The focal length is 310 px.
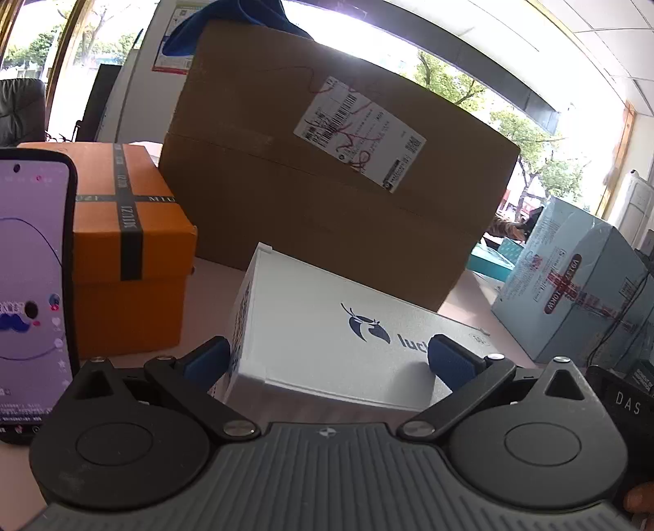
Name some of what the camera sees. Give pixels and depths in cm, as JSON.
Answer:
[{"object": "big brown carton", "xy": [327, 196], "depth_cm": 34.0}, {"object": "orange box", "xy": [127, 253], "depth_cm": 15.9}]

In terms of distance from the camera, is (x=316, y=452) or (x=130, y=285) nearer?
(x=316, y=452)

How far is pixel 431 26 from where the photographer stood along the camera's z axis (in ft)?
8.80

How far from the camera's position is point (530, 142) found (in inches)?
130.32

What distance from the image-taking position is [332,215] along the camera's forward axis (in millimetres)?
351

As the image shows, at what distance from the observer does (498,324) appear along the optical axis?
538mm

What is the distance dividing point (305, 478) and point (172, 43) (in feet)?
1.38

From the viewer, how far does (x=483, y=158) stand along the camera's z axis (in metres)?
0.33

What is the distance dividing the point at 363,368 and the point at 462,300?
526 mm

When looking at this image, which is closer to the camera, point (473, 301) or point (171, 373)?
point (171, 373)

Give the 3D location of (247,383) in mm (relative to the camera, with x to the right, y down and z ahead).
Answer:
(-27, 39, 96)

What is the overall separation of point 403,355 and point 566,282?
1.518ft

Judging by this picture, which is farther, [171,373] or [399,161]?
[399,161]

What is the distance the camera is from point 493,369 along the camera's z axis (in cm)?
8.7

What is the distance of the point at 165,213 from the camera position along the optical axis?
0.639 feet

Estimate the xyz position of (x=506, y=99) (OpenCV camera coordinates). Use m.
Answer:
(2.331, -2.194, 3.065)

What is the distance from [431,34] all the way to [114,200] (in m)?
4.00

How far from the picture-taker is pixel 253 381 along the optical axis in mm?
96
